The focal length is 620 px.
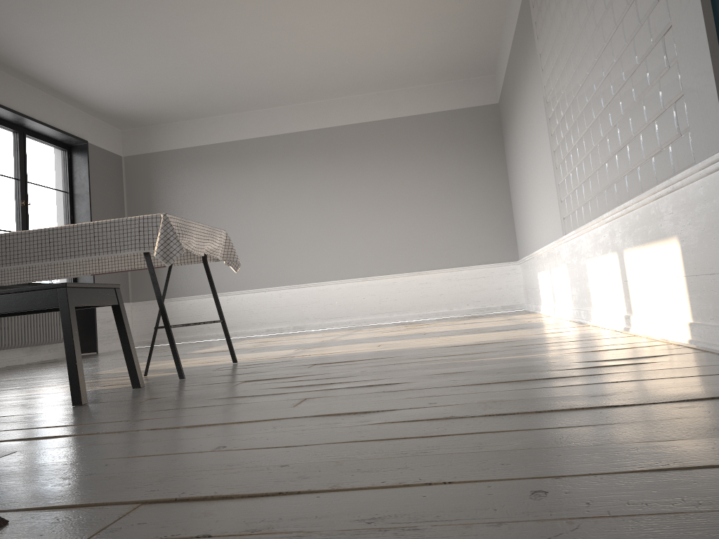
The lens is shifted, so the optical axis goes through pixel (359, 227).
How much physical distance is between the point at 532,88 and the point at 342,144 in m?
3.45

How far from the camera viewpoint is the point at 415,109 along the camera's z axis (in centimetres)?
807

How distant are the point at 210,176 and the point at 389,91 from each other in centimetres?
265

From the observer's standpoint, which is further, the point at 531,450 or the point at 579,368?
the point at 579,368

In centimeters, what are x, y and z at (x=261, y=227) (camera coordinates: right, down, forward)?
(-130, 0, 822)

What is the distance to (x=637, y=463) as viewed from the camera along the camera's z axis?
870mm

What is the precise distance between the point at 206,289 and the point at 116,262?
4.50 meters

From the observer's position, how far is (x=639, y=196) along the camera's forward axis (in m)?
2.60

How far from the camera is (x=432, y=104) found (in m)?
8.04

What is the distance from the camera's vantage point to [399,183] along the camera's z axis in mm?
8003

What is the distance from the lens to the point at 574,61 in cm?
345

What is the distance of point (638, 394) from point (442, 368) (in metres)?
0.97

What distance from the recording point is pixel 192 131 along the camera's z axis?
851 centimetres

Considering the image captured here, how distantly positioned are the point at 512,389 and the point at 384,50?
18.7 feet

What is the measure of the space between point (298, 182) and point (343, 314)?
6.03 feet

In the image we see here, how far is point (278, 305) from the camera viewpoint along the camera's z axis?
806cm

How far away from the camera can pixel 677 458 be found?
0.87 metres

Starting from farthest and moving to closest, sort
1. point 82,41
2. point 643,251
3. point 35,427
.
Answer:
1. point 82,41
2. point 643,251
3. point 35,427

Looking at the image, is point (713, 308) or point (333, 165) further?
point (333, 165)

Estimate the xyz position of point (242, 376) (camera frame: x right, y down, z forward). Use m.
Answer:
(-0.52, 0.66, 2.75)

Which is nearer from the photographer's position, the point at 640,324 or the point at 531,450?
the point at 531,450

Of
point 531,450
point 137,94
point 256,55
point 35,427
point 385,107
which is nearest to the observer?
point 531,450

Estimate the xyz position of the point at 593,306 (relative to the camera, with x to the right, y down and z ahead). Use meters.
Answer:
(1.44, 0.49, 3.82)
